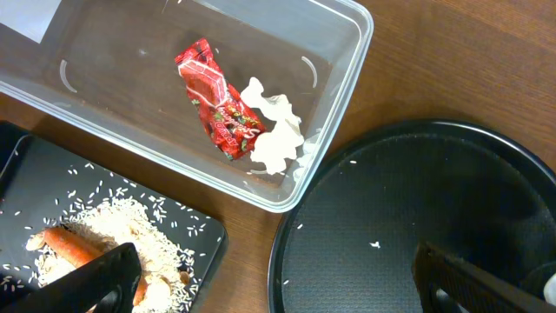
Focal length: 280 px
[request] If the camera's axes are x right, y down, z forward, what are the coordinates of the red foil wrapper relative to the camera, in centimeters?
[reply] -5.1, -3.6, 31.2
[request] xyz of the carrot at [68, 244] relative to the camera, in centimeters, axes x right, y down, z forward.
[reply] -21.9, 9.1, 29.1
